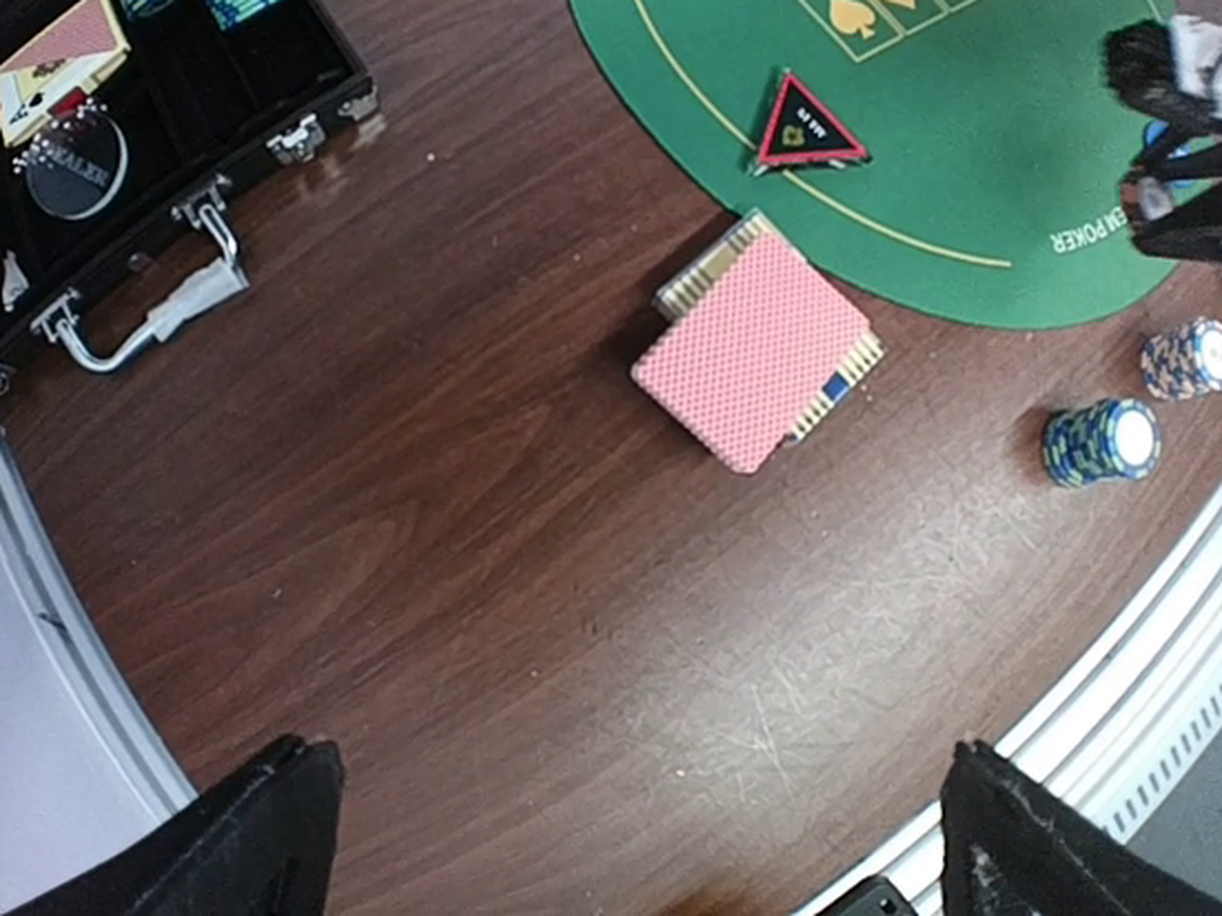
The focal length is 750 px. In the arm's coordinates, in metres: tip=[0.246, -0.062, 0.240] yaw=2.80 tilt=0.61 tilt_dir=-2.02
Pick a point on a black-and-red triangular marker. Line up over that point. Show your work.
Black-and-red triangular marker: pixel (806, 134)
Where the gripper would land: (591, 621)
Error right in the image ≈ 0.103 m
Error up in the image ≈ 0.237 m
Image right, in the arm's axes = (cos(yaw), sin(yaw)) = (cos(2.80), sin(2.80)) = (-0.942, 0.335)
Image up, in the arm's axes = (-sin(yaw), cos(yaw)) = (-0.335, -0.942)
Move = error right * image right + error up * image up = 0.103 * (-0.942, 0.335) + 0.237 * (-0.335, -0.942) = (-0.176, -0.189) m
Target = tip + move = (0.246, -0.062) + (-0.176, -0.189) = (0.070, -0.251) m
Distance to move = sqrt((-0.176)^2 + (-0.189)^2) = 0.258 m
Already lined up (within 0.02 m)? 0.258 >= 0.02, so no
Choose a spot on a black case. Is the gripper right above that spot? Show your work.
Black case: pixel (291, 74)
Where the gripper would land: (591, 621)
Error right in the image ≈ -0.160 m
Error up in the image ≈ 0.260 m
Image right, in the arm's axes = (cos(yaw), sin(yaw)) = (cos(2.80), sin(2.80)) = (-0.942, 0.335)
Image up, in the arm's axes = (-sin(yaw), cos(yaw)) = (-0.335, -0.942)
Move = error right * image right + error up * image up = -0.160 * (-0.942, 0.335) + 0.260 * (-0.335, -0.942) = (0.064, -0.299) m
Target = tip + move = (0.246, -0.062) + (0.064, -0.299) = (0.310, -0.361) m
Distance to move = sqrt(0.064^2 + (-0.299)^2) = 0.306 m
Lined up (within 0.02 m)? 0.306 >= 0.02, so no
